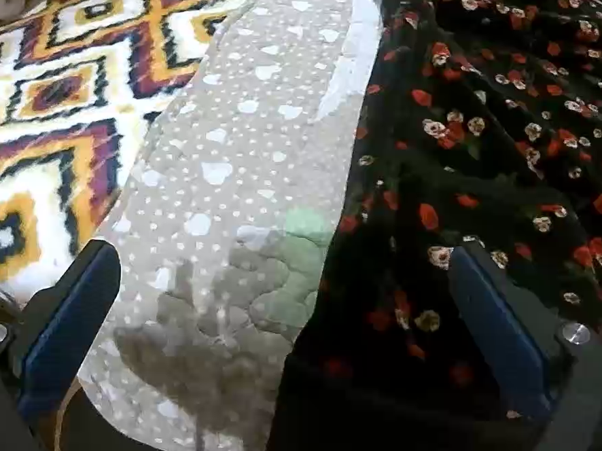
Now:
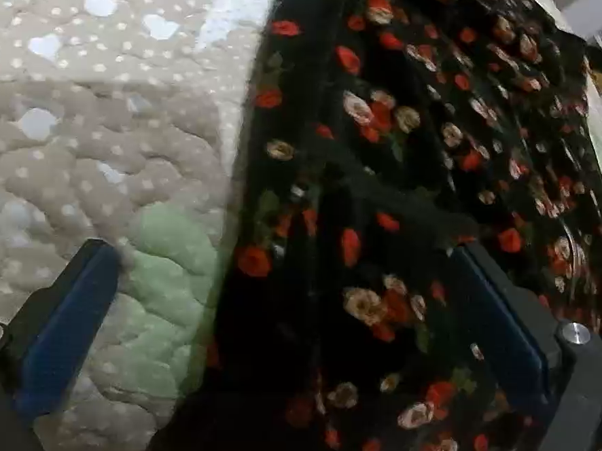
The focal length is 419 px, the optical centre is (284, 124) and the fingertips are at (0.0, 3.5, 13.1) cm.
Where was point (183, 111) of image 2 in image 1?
[310, 157]
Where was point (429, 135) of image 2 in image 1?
[499, 133]
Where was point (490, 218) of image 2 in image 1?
[582, 190]
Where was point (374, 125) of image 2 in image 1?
[449, 137]
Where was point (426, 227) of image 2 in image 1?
[505, 201]
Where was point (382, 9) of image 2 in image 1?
[441, 54]
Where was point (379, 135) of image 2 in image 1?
[454, 143]
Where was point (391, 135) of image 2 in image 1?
[466, 141]
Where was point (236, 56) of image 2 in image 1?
[346, 118]
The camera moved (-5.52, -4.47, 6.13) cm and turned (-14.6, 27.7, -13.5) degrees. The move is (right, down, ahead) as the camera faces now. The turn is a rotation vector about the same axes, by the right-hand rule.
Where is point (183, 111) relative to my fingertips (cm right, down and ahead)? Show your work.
Same point in image 1: (310, 157)
Lens distortion: small
With the camera's turn undone = (310, 157) rotated by (14.6, -27.7, 13.5) degrees = (100, 26)
Shift in y = 26 - 111 = -85 px
Pixels from centre = 26 - 124 = -98 px
Depth = (focal length · move down - pixels from centre · move ahead) / shift = (419 · (-4.47) - (-98) · 6.13) / (-85) = (-1872.93 - (-600.74)) / (-85) = -1272.19 / (-85) = 15.0 cm
Right of the camera = (x - centre x) · depth / focal length = (183 - 284) · 15.0 / 419 = -3.6 cm
Down from the camera = (y - centre y) · depth / focal length = (111 - 124) · 15.0 / 419 = -0.5 cm
Offset = (right, down, depth) - fingertips = (-3.6, -0.5, 15.0) - (0.0, 3.5, 13.1) = (-3.6, -4.0, 1.9) cm
Is that point where the fingertips would close? no
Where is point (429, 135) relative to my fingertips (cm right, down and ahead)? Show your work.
Same point in image 1: (499, 133)
Lens distortion: too large to triangulate
Depth by eye ≈ 18.4 cm
Right of the camera ≈ 6.6 cm
Down from the camera ≈ 0.5 cm
Offset = (right, down, depth) - fingertips = (6.6, 0.5, 18.4) - (0.0, 3.5, 13.1) = (6.6, -3.0, 5.3) cm
Is that point where the fingertips would close? no
